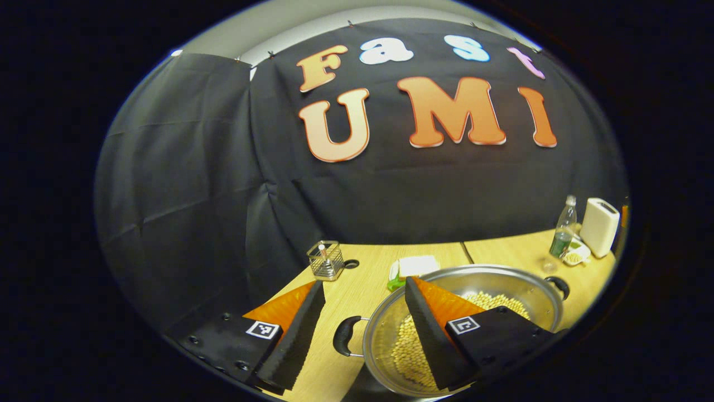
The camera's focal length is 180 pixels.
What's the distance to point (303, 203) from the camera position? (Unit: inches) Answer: about 35.3 inches
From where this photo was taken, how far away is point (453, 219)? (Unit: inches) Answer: about 24.8 inches
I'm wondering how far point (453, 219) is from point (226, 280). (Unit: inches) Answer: about 41.8 inches
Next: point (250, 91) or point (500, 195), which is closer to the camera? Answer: point (500, 195)
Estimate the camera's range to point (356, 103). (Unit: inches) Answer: about 23.1 inches
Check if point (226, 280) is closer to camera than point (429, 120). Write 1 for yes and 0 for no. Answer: 0
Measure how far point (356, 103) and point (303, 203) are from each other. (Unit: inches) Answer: about 23.5 inches
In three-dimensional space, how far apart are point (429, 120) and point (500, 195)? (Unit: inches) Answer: about 16.2 inches
